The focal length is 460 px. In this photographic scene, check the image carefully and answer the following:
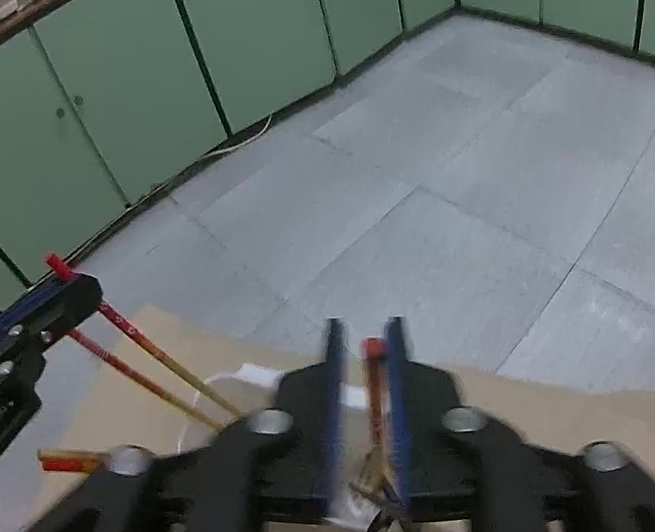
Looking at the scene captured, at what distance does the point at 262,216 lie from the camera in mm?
1374

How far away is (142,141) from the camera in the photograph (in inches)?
54.19

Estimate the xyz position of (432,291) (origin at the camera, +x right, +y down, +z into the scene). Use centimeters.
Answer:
(24.7, 6.3, 107.6)

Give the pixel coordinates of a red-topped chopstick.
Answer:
[375, 378]

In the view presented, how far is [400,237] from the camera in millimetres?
1202

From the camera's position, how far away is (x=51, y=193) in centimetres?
123.8

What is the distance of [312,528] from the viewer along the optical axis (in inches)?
13.10

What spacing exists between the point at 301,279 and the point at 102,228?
2.460 ft

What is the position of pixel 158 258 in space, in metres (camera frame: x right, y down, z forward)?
(-0.518, -0.014, 1.357)

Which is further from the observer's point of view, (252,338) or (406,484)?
(252,338)

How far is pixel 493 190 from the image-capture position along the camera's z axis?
1232 mm

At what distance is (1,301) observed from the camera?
1.264 meters

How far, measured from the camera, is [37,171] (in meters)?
1.173

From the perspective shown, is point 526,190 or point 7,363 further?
point 526,190

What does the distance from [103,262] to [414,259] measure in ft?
3.253

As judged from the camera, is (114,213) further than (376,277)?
Yes

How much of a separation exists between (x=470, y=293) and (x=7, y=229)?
1.343 m

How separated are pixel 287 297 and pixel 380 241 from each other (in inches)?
11.19
